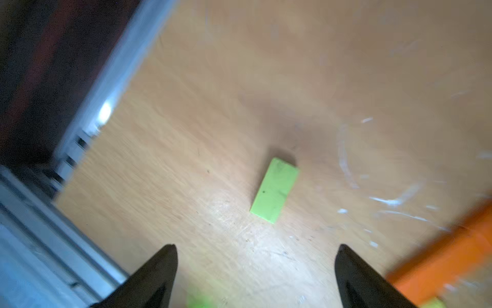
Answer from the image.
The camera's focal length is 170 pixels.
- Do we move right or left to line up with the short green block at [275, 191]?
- Right!
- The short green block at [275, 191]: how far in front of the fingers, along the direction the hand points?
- Approximately 0.080 meters.
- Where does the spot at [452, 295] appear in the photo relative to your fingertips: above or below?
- Below.
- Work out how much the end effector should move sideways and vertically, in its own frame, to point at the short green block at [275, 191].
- Right 0.024 meters and down 0.022 meters.
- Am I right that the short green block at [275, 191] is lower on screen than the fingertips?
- No.
